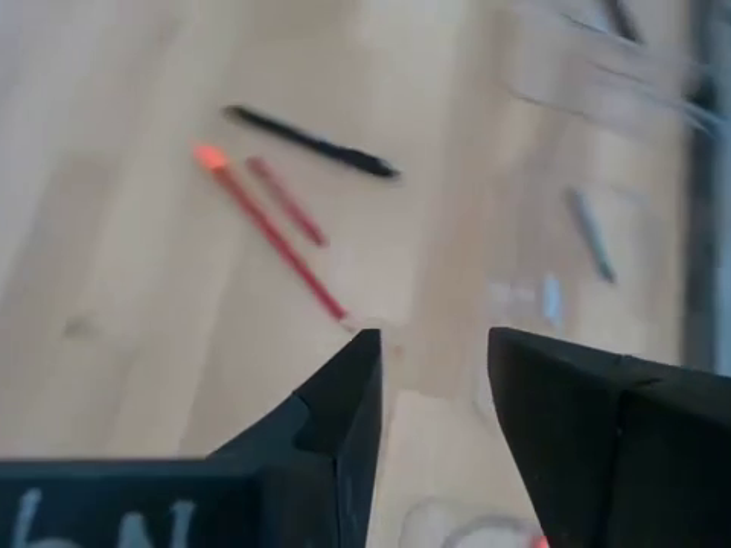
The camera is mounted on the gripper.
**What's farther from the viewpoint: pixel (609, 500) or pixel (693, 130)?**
pixel (693, 130)

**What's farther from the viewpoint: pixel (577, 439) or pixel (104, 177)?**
pixel (104, 177)

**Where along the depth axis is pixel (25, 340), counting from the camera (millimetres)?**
339 mm

